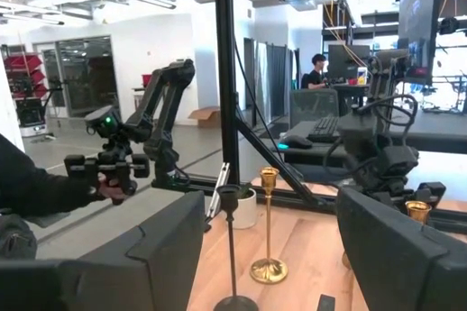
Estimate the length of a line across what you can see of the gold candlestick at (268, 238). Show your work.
Actual size ~ 20.2 cm
Endpoints: (268, 167), (268, 283)
Size in the image = 283 - 167 = 116 px
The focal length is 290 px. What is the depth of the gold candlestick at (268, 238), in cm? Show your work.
Depth = focal length * actual size / size in the image = 290 * 20.2 / 116 = 50.5 cm
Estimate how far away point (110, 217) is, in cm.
252.8
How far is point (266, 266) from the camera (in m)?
0.530
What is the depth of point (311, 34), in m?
5.188
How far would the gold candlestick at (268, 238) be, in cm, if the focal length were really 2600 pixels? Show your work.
Depth = focal length * actual size / size in the image = 2600 * 20.2 / 116 = 452.8 cm
